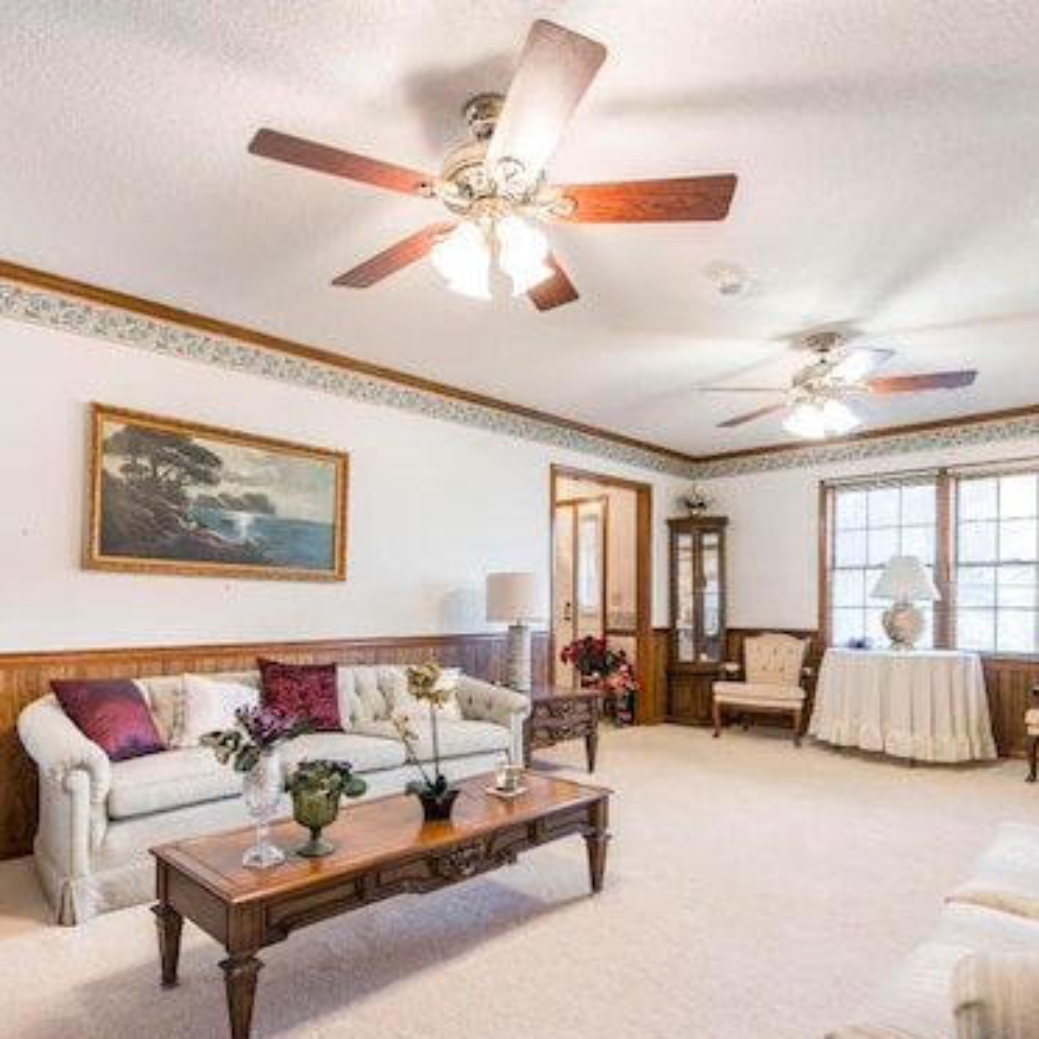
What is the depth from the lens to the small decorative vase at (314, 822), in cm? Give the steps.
Edge pixels: (316, 788), (316, 857)
True size across the view ≈ 19.8 cm
Size in pixels = 857 − 788 = 69 px
Focal length ≈ 750 px
Distance from the camera = focal length × true size ÷ size in pixels = 750 × 19.8 ÷ 69 = 215.2 cm
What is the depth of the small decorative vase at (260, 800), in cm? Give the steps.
Edge pixels: (263, 750), (262, 869)
True size across the view ≈ 34.1 cm
Size in pixels = √((263 − 262)² + (869 − 750)²) = 119 px
Distance from the camera = focal length × true size ÷ size in pixels = 750 × 34.1 ÷ 119 = 214.9 cm
